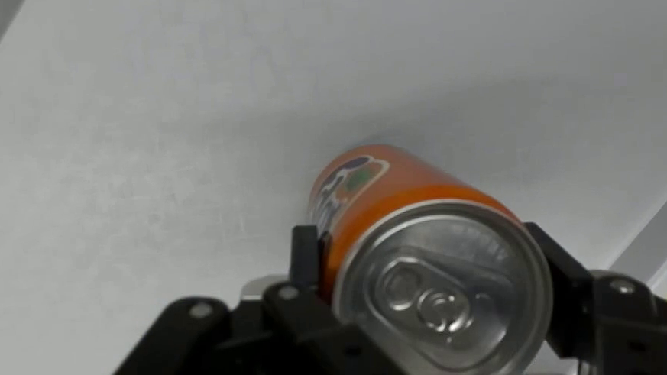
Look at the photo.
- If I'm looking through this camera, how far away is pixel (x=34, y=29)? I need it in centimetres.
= 22
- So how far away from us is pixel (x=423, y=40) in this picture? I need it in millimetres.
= 237
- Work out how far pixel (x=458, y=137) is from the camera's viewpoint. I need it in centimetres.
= 25
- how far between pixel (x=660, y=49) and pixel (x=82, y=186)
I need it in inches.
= 10
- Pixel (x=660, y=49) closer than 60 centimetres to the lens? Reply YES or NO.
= YES
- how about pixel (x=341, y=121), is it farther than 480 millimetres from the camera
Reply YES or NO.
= NO
